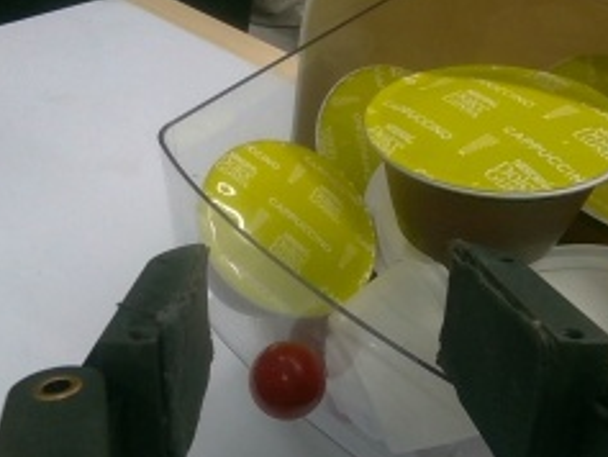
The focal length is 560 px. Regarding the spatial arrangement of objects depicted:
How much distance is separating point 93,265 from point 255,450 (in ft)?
0.446

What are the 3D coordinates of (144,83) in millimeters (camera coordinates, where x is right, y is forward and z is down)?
(-128, 446, -116)

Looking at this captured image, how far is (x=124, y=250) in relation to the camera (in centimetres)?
31.3

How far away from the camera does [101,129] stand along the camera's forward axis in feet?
1.285

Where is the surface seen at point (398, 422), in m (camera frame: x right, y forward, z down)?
(0.023, 0.132, 0.046)

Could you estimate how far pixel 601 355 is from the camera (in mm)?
71

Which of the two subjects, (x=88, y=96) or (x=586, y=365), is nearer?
(x=586, y=365)

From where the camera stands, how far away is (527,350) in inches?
2.98

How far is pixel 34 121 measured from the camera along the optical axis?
0.386 metres

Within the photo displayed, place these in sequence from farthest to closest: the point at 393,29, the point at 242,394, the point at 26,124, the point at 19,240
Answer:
the point at 26,124 > the point at 19,240 > the point at 242,394 > the point at 393,29

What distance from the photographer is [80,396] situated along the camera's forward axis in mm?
63

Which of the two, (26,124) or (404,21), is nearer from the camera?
(404,21)

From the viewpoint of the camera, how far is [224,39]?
21.12 inches

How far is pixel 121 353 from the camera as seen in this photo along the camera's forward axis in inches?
2.72

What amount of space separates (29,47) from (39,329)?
294 mm

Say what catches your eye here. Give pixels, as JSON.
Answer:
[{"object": "small red knob", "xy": [288, 378]}]

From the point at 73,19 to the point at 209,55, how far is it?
0.131 meters

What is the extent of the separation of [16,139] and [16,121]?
2.3 cm
